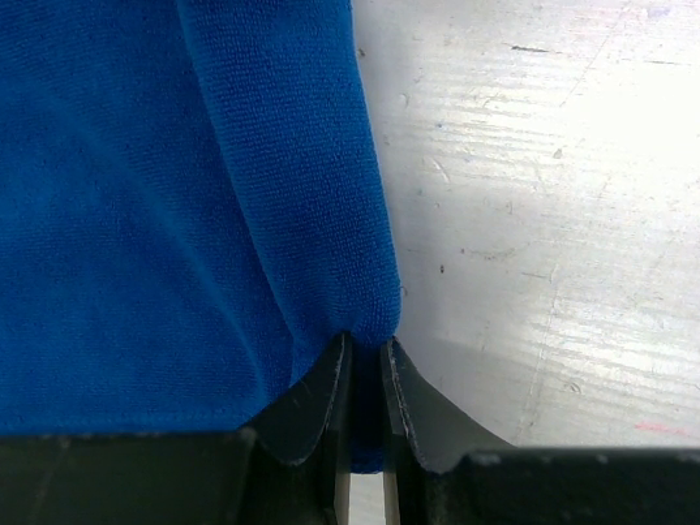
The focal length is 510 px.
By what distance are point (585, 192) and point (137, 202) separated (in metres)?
0.143

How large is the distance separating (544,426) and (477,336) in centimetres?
3.5

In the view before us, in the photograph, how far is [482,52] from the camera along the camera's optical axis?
146 millimetres

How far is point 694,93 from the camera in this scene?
13.4cm

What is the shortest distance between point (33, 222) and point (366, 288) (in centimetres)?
12.5

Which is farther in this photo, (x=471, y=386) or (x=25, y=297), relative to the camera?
(x=25, y=297)

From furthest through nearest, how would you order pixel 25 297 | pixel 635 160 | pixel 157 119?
pixel 25 297 → pixel 157 119 → pixel 635 160

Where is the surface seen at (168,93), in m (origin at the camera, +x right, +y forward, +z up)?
(-0.057, 0.167, 0.054)

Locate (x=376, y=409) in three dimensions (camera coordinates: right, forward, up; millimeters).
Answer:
(8, 145, -42)

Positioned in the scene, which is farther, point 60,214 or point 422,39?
point 60,214

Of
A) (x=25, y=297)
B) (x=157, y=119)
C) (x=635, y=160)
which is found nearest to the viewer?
(x=635, y=160)

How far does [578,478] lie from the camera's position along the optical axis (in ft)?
0.102

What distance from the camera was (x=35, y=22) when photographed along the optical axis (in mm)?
169

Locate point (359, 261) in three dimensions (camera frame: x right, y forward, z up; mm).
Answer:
(3, 146, 0)

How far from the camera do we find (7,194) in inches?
7.41

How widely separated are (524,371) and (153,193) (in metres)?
0.133

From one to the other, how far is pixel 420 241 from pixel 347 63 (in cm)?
5.5

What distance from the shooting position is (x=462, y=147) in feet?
0.493

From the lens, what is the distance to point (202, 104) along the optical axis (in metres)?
0.165

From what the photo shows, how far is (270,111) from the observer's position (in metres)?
0.142

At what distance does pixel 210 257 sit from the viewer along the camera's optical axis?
171mm

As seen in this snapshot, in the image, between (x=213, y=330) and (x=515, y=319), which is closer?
(x=515, y=319)

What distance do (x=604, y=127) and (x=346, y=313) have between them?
0.292 feet
